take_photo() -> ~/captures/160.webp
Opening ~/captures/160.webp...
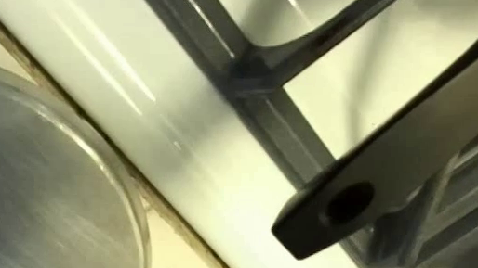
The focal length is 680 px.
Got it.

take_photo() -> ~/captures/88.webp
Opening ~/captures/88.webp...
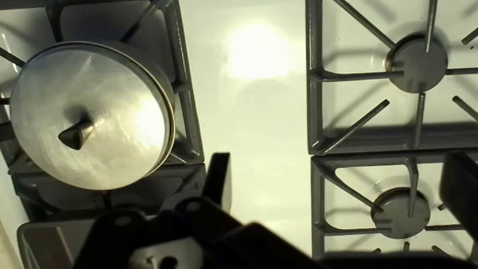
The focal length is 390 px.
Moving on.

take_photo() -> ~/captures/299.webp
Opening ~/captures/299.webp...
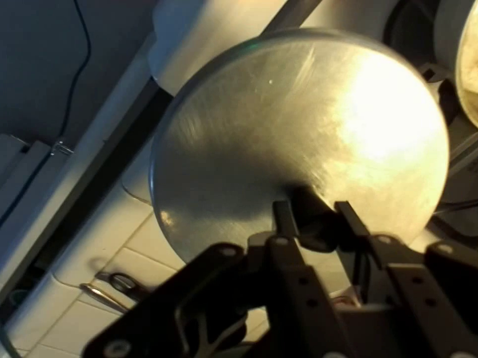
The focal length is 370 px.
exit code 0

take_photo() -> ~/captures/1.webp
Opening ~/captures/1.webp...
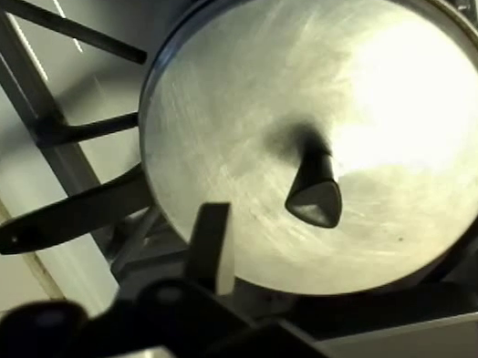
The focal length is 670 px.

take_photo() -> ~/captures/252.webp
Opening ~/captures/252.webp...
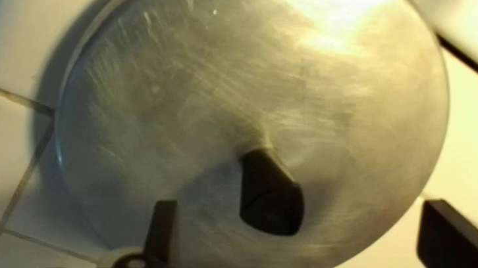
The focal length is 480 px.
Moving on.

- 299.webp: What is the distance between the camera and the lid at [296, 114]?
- about 0.166 m
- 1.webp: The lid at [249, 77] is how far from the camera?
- about 0.267 m
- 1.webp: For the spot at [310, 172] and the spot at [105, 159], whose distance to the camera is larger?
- the spot at [105, 159]
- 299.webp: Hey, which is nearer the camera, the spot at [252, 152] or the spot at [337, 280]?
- the spot at [252, 152]
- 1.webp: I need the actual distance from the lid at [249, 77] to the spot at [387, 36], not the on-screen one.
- about 0.057 m
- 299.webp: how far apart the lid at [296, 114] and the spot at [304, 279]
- about 0.089 m
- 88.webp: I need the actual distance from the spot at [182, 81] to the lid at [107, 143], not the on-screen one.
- about 0.119 m
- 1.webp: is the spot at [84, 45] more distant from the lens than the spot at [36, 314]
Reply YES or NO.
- YES
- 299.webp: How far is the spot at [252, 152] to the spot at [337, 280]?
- about 0.093 m
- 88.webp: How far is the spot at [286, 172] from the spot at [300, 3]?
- about 0.225 m
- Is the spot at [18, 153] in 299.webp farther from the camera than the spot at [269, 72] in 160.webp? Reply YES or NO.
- YES
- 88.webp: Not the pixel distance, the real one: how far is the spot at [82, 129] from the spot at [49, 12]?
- about 0.146 m
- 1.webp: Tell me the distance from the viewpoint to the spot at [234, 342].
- about 0.096 m
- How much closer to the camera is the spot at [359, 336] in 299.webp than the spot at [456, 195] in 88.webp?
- 0.058 m
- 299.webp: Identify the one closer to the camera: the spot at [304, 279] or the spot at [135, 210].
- the spot at [304, 279]
